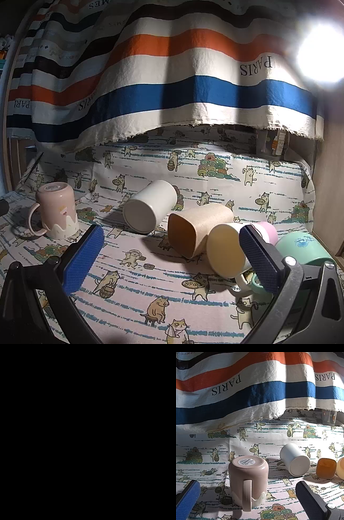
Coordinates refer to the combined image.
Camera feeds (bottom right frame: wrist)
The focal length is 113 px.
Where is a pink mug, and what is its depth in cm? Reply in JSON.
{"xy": [248, 481], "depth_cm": 18.9}
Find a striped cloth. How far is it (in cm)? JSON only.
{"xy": [229, 381], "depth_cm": 34.2}
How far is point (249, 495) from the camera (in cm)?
17.4
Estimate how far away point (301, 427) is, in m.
0.44
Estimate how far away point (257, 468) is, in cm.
20.4
